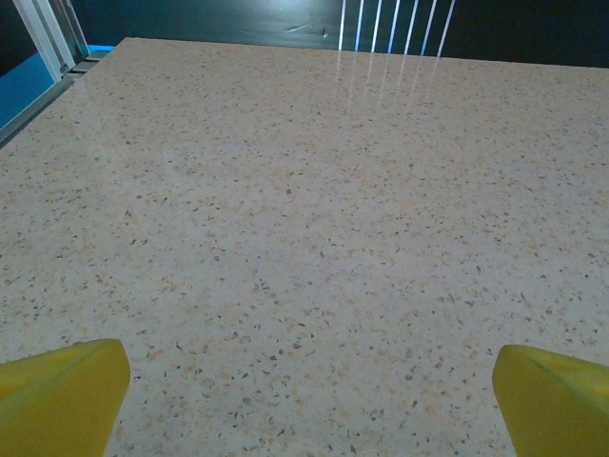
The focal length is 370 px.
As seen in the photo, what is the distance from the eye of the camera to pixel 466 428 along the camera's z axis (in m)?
0.154

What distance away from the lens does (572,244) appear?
0.225 meters

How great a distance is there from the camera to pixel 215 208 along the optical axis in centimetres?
24.0

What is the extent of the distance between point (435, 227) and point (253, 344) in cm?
13.3

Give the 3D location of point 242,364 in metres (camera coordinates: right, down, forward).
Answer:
(-0.029, 0.063, 0.170)

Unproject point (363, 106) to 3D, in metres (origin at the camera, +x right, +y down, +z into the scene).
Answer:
(0.054, -0.110, 0.334)

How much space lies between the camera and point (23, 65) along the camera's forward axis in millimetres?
396

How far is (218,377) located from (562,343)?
6.59 inches

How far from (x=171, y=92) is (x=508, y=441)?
1.163 feet

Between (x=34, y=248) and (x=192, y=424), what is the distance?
0.472 feet

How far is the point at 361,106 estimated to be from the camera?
33.3cm

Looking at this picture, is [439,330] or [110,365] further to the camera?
[439,330]

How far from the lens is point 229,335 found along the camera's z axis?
0.590 ft

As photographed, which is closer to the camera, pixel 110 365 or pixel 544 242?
pixel 110 365

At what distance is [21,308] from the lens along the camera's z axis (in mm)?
187

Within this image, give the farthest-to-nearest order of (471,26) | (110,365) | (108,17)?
(108,17) > (471,26) > (110,365)

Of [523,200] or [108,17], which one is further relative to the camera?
[108,17]

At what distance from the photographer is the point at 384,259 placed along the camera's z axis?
21.4 cm

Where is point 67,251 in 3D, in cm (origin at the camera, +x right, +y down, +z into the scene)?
(-13.8, 1.4, 21.3)

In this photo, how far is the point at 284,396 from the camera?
16.1 cm

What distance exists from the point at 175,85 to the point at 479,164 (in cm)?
28.1

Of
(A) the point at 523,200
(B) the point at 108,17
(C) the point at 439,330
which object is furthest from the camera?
(B) the point at 108,17

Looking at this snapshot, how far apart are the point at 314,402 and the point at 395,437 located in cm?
3.6
